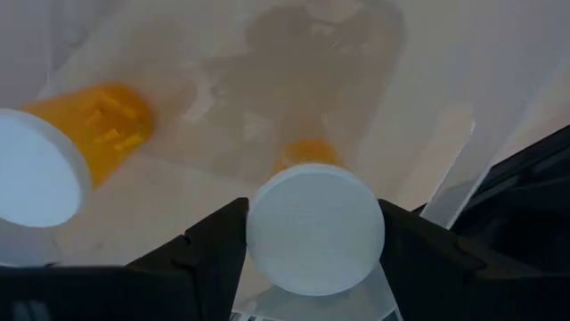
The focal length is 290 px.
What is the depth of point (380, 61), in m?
0.160
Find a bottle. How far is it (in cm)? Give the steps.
Location: (313, 226)
Opposite edges: (271, 178), (359, 282)
Apparent size = sqrt((359 - 271)**2 + (282 - 178)**2) = 136 px
Physical size ~ 4.5 cm
Distance from the camera = focal length * physical size / apparent size = 290 * 4.5 / 136 = 9.6 cm
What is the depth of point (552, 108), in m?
0.174
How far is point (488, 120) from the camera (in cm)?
17.7
